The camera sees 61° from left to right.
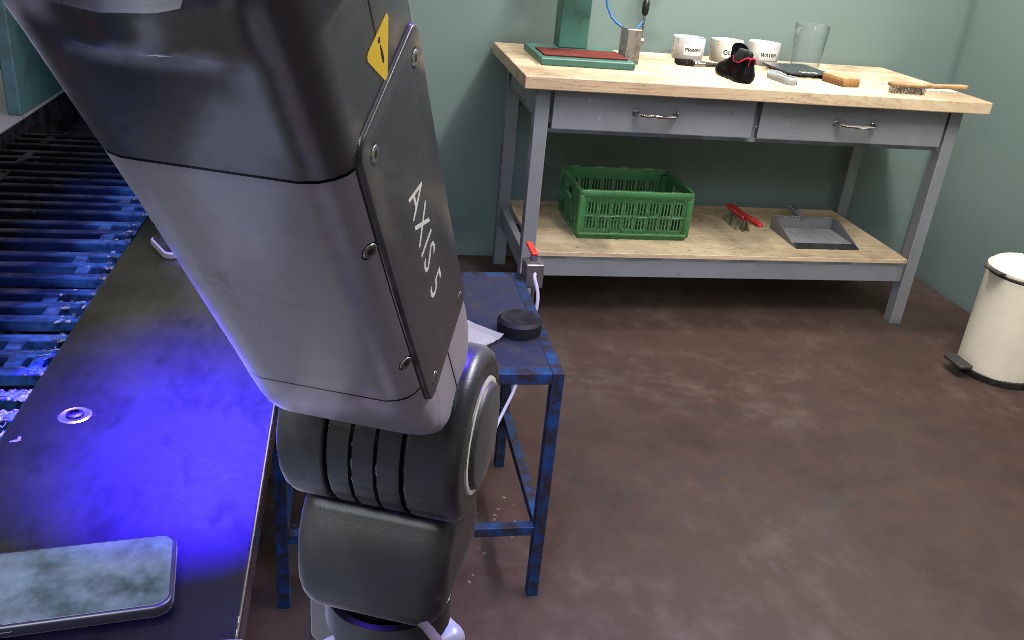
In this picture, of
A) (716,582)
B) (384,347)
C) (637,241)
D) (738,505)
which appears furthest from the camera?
(637,241)

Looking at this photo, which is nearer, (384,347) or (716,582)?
(384,347)

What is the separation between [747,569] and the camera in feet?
6.037

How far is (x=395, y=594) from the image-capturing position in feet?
0.930

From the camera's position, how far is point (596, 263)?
283.2 centimetres

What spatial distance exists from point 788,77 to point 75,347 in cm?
235.4

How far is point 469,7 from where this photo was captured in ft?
9.793

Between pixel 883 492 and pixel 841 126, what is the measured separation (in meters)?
1.183

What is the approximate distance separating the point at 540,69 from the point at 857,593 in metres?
1.649

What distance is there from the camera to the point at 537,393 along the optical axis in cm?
244.4

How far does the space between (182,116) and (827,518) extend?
82.86 inches

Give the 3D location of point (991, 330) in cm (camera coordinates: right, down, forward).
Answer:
(148.0, 3.2, 268.7)

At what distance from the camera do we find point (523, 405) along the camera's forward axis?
2377mm

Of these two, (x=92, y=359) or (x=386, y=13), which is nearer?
(x=386, y=13)

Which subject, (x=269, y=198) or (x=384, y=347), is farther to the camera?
(x=384, y=347)

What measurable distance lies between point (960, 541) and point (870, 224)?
6.248ft

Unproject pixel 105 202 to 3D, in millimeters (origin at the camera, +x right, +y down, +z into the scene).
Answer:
(-666, -192, 1425)

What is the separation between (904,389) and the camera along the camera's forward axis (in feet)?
8.712

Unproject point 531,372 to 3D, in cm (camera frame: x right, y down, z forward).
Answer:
(3.4, 9.0, 149.8)

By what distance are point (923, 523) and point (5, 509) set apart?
76.93 inches

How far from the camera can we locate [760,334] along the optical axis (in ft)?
9.624

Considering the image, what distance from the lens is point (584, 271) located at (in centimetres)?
283.8

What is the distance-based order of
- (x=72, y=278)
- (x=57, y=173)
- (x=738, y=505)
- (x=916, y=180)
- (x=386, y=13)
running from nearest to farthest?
(x=386, y=13) → (x=72, y=278) → (x=57, y=173) → (x=738, y=505) → (x=916, y=180)
